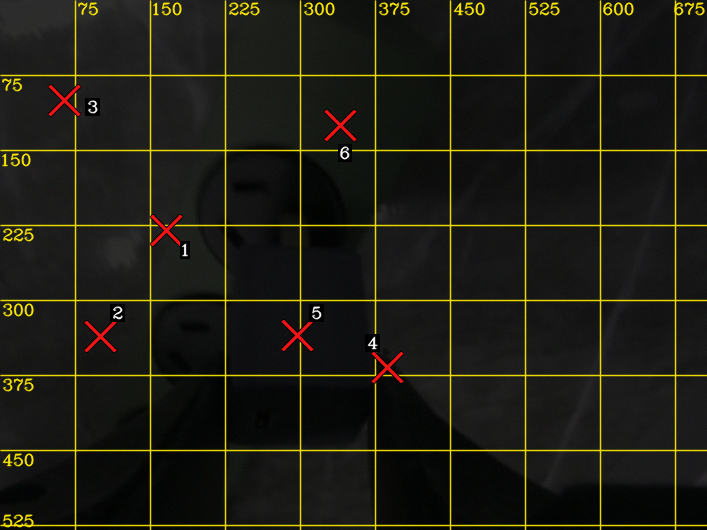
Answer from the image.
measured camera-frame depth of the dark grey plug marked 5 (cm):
13
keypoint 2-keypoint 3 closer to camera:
keypoint 3
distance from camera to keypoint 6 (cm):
15
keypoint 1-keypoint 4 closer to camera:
keypoint 4
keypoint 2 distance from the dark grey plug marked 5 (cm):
12
